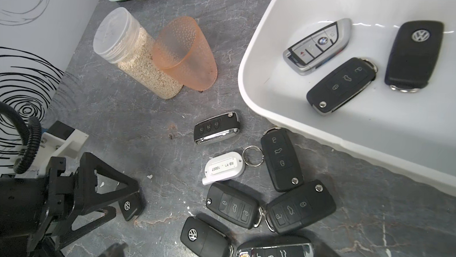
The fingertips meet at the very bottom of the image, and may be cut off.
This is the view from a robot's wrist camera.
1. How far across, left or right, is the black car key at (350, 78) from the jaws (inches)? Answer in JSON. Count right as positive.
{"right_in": 5.3}
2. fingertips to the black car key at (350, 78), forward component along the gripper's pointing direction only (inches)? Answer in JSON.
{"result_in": 5.7}
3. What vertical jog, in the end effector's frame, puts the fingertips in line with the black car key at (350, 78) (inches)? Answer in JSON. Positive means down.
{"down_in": -1.9}
